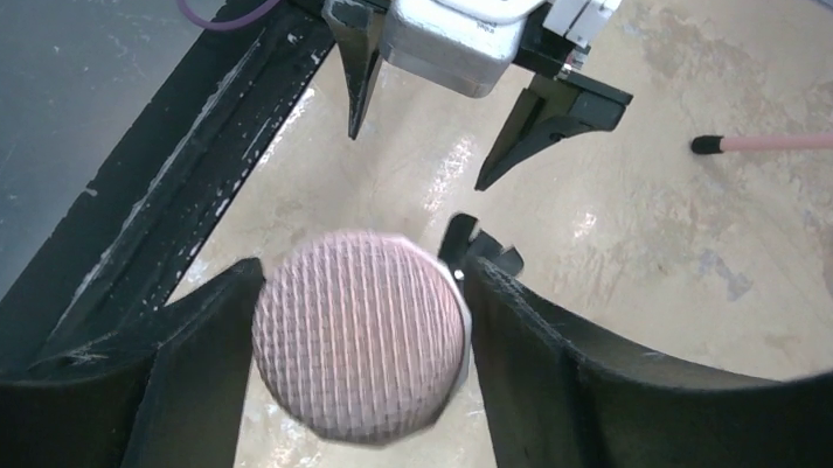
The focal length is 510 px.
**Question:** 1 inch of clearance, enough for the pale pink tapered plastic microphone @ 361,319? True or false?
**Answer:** false

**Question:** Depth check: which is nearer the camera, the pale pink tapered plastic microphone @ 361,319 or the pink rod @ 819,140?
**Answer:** the pale pink tapered plastic microphone

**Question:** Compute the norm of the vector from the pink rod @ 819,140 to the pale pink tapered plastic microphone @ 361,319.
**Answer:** 50.4 centimeters

